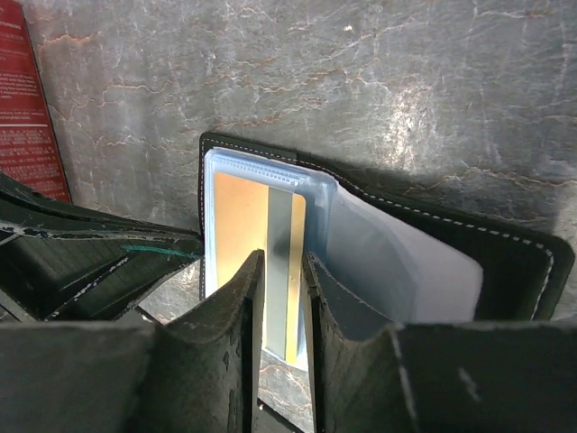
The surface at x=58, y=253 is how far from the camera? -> Roughly 16.0 cm.
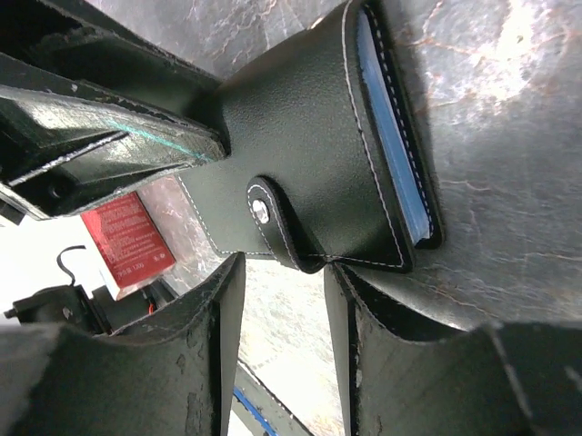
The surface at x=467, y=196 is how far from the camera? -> Roughly 9.5 cm.
